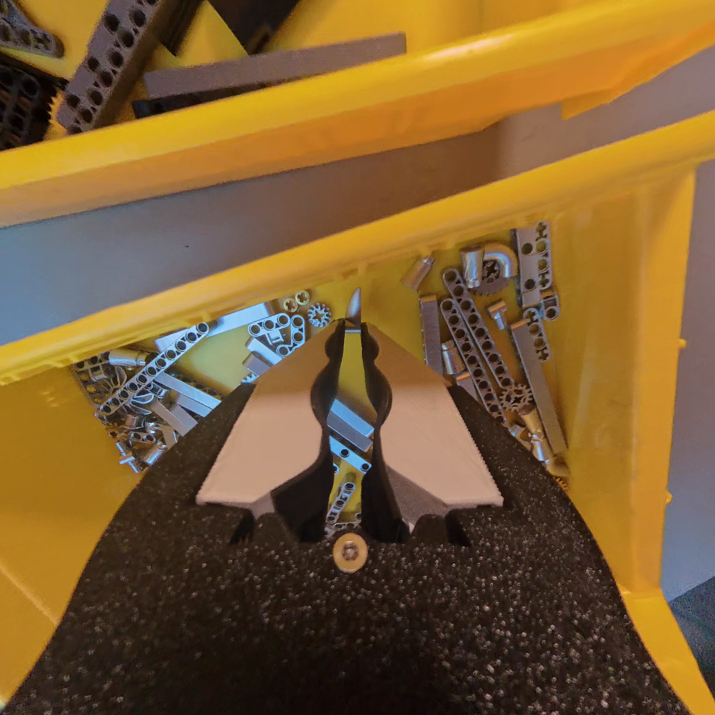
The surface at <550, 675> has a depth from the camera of 40 mm.
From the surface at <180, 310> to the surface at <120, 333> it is 16 mm.
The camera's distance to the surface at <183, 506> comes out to 62 mm.
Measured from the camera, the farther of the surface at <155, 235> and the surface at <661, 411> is the surface at <155, 235>.
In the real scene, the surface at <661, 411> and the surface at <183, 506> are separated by 164 mm, point to point.
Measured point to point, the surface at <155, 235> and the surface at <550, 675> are 197 mm apart.
